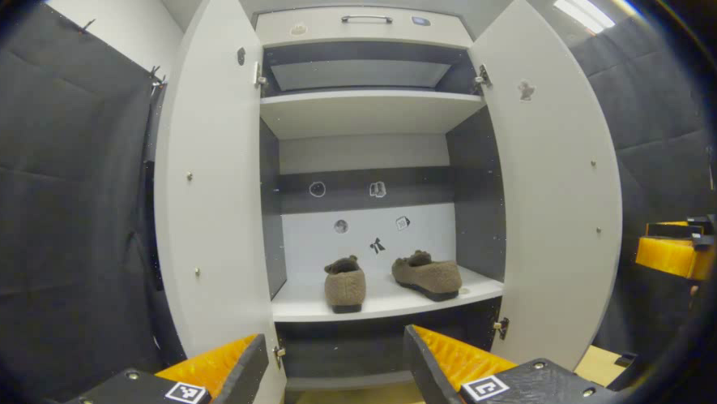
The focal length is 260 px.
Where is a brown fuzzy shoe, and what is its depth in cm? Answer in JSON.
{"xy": [344, 281], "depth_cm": 43.8}
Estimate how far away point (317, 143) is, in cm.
73.0
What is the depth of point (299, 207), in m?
0.719
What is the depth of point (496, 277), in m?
0.473
